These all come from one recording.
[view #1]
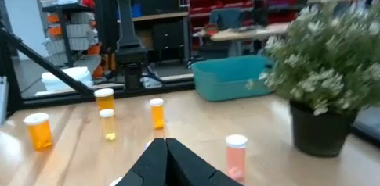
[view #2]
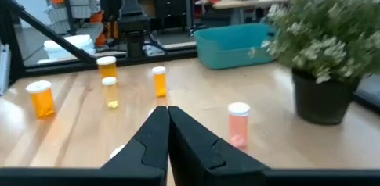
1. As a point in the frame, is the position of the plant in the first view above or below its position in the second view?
Below.
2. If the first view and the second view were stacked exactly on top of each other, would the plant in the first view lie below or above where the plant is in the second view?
Below.
